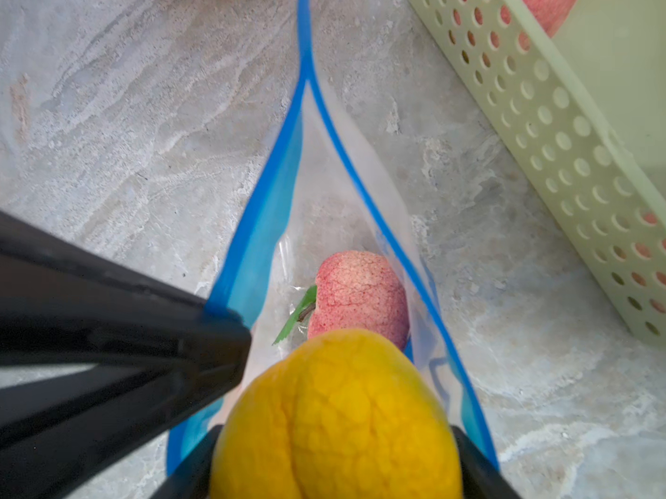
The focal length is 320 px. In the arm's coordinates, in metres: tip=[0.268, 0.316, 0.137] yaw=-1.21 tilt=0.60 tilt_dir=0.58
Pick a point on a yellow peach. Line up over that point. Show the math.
Yellow peach: pixel (337, 435)
Going straight down, the gripper lands at: (340, 443)
Offset right in the image ~ 0.004 m
Offset up in the image ~ 0.014 m
Image right, in the arm's axes = (cos(yaw), sin(yaw)) = (cos(-1.21), sin(-1.21)) = (0.353, -0.936)
Image up, in the arm's axes = (-sin(yaw), cos(yaw)) = (0.936, 0.353)
Move = offset right * image right + offset up * image up = 0.004 * (0.353, -0.936) + 0.014 * (0.936, 0.353) = (0.015, 0.001) m
Goal = tip + move = (0.268, 0.316) + (0.015, 0.001) = (0.283, 0.317) m
Distance to move = sqrt(0.015**2 + 0.001**2) = 0.015 m
Lined up to begin with (within 0.02 m)? 0.015 < 0.02, so yes
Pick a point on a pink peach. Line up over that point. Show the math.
Pink peach: pixel (362, 293)
Going straight down, the gripper lands at: (340, 443)
Offset right in the image ~ 0.001 m
Offset up in the image ~ 0.045 m
Image right, in the arm's axes = (cos(yaw), sin(yaw)) = (cos(-1.21), sin(-1.21)) = (0.353, -0.936)
Image up, in the arm's axes = (-sin(yaw), cos(yaw)) = (0.936, 0.353)
Move = offset right * image right + offset up * image up = 0.001 * (0.353, -0.936) + 0.045 * (0.936, 0.353) = (0.042, 0.015) m
Goal = tip + move = (0.268, 0.316) + (0.042, 0.015) = (0.310, 0.331) m
Distance to move = sqrt(0.042**2 + 0.015**2) = 0.045 m
Lined up to begin with (within 0.02 m)? 0.045 >= 0.02, so no
